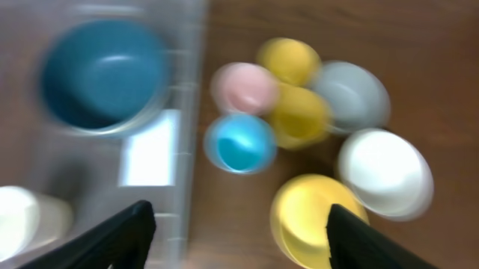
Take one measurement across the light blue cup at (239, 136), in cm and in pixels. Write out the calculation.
Actual span ~ 7.6 cm
Edge pixels: (239, 114), (239, 173)
Span in the image = 173 - 114 = 59 px
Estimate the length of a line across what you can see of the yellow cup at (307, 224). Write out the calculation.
Actual span ~ 12.1 cm
Edge pixels: (285, 253), (341, 183)
Span in the image = sqrt((341 - 285)**2 + (253 - 183)**2) = 90 px
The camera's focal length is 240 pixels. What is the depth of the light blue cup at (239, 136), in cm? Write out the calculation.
Distance = focal length * actual span / span in the image = 240 * 7.6 / 59 = 30.9 cm
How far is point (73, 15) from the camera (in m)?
0.455
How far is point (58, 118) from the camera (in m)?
0.300
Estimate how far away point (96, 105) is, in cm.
37.0
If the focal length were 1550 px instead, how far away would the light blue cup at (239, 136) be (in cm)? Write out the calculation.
Distance = focal length * actual span / span in the image = 1550 * 7.6 / 59 = 199.7 cm
